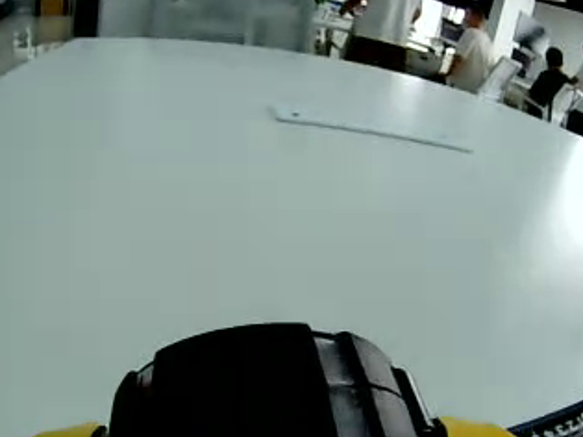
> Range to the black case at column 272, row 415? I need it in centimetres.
The camera is 6.7 cm from the black case at column 272, row 415.
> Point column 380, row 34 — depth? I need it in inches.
The depth is 98.2 in.
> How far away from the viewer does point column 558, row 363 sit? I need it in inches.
About 7.7 in from the camera.
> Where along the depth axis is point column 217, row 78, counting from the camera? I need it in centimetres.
That's 58.2 cm.
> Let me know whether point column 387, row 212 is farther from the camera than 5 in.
yes
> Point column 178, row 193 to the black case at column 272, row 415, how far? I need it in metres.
roughly 0.231 m
